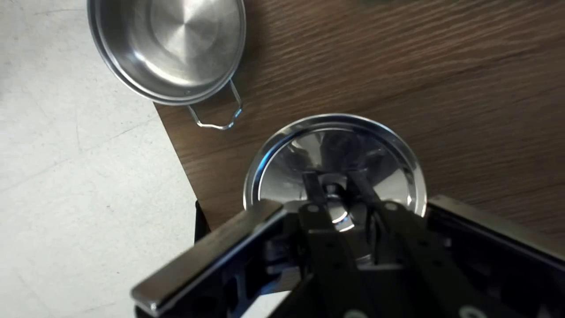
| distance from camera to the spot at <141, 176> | 42.1 in |
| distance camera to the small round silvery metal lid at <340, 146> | 6.9 in |
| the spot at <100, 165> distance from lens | 42.3 in |
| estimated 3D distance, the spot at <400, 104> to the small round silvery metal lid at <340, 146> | 3.0 in |
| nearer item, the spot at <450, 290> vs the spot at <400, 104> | the spot at <450, 290> |
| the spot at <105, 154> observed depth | 41.7 in |
